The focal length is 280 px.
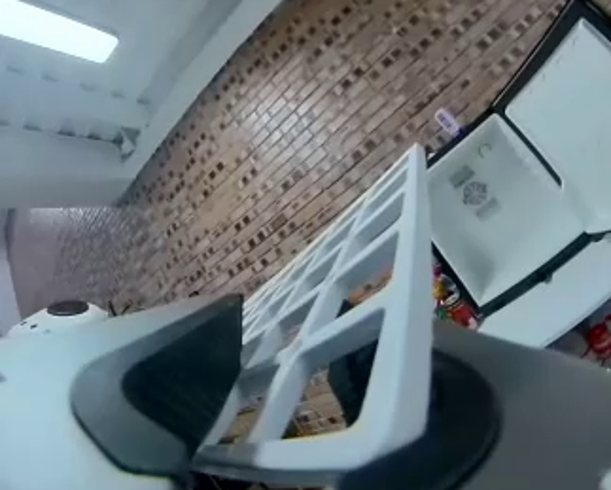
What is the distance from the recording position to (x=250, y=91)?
1.393 meters

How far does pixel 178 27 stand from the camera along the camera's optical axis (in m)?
1.409

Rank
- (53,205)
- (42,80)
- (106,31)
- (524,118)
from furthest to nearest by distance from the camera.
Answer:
(53,205) → (42,80) → (106,31) → (524,118)

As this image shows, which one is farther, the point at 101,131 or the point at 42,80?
the point at 101,131

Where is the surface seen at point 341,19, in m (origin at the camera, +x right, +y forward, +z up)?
(0.197, 1.105, 1.079)

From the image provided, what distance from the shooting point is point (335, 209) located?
4.281 feet

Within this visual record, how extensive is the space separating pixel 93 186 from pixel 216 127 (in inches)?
46.65

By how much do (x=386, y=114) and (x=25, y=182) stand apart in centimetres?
229.9

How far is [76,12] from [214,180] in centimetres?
129.3

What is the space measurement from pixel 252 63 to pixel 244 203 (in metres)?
0.803

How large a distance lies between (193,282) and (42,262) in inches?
133.83

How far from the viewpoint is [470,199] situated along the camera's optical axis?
36.51 inches

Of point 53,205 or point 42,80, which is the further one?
point 53,205

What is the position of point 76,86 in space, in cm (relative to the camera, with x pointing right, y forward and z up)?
(-156.2, 137.8, 97.5)

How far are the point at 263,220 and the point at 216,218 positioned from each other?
33.3 centimetres

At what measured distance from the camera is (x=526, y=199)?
0.840 metres

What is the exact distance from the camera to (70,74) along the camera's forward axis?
1270mm

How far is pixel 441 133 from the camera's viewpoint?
104.7cm

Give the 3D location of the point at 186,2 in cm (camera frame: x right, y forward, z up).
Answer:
(-75.8, 127.3, 147.8)

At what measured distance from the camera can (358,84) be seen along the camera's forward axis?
1146 mm

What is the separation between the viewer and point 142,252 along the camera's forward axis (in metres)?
2.006

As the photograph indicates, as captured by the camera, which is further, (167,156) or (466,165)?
(167,156)

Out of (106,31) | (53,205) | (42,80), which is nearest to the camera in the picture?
(106,31)
